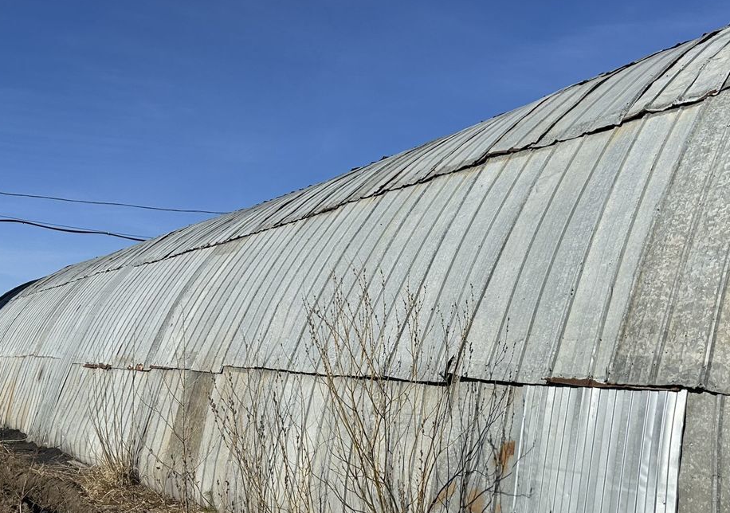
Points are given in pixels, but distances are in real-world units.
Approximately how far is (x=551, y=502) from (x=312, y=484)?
2.89 m

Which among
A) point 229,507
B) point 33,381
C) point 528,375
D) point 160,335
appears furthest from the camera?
point 33,381

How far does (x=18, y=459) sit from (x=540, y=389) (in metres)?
10.2

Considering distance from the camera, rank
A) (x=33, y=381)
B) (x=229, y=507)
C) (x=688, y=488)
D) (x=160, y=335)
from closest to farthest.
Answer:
(x=688, y=488)
(x=229, y=507)
(x=160, y=335)
(x=33, y=381)

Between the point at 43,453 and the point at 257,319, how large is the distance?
6.32 m

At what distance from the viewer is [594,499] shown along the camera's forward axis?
4.73 metres

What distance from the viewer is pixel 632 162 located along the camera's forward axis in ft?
20.6

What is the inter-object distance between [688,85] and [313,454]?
16.6 feet

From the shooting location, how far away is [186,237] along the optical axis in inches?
708

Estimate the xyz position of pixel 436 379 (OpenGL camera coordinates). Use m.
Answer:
(0.63, -1.08, -6.31)

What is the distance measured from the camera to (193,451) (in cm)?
941

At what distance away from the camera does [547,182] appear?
712 centimetres

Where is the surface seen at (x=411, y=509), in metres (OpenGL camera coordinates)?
(0.39, -2.11, -5.97)

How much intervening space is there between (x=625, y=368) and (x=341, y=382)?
3320mm

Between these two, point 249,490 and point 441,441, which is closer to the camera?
point 441,441

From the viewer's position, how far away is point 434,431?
19.2ft

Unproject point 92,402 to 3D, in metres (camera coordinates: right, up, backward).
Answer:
(-4.94, -2.66, -13.36)

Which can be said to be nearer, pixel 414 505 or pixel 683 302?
pixel 683 302

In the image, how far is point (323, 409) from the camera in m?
7.42

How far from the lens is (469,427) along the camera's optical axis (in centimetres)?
586

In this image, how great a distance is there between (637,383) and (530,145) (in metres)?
3.90

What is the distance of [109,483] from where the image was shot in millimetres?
10175
